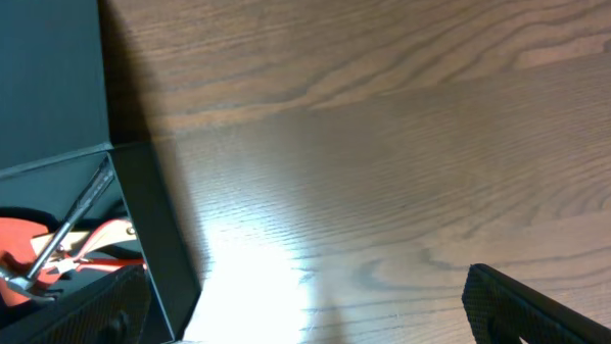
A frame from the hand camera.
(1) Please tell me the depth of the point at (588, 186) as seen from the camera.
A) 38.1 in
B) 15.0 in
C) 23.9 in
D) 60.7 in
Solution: B
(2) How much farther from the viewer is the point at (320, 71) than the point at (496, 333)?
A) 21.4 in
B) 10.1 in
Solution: B
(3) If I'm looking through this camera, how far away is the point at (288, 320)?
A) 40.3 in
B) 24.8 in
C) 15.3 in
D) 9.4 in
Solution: C
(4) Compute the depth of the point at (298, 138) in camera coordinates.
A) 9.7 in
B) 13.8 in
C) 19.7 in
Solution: B
